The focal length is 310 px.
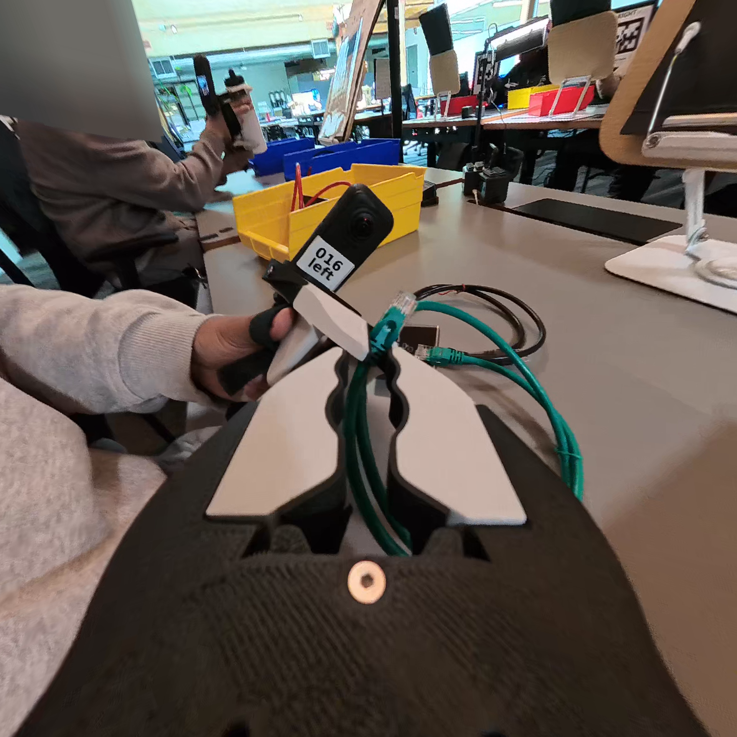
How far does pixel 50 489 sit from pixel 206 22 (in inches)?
279.55

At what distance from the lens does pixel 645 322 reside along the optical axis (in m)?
0.317

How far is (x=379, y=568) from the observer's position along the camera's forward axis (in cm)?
5.2

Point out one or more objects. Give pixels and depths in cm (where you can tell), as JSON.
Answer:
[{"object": "matte grey desk", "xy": [598, 399], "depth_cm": 25.2}, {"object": "glossy black cable", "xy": [518, 315]}, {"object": "smooth rubbery green cord", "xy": [357, 430]}, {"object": "small dark switch", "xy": [418, 334], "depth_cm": 28.7}, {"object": "green plug", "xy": [389, 325], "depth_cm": 14.7}]

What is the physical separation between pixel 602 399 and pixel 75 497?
38.8 centimetres

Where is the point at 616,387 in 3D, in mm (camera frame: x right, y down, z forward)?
(207, 16, 259)

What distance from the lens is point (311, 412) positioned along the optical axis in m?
0.091

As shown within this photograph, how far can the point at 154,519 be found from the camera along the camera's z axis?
0.205 ft

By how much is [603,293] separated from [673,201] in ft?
8.477

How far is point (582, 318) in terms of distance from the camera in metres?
0.333

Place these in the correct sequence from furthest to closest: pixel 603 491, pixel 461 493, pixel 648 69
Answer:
1. pixel 648 69
2. pixel 603 491
3. pixel 461 493

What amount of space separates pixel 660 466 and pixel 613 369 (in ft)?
0.321

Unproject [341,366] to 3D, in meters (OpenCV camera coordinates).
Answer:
(-0.011, -0.001, 0.121)

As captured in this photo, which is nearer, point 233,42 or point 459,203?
point 459,203

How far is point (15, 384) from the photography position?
0.925 feet

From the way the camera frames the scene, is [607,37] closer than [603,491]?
No

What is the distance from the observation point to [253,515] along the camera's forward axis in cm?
6.4

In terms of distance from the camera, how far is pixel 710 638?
0.468 feet
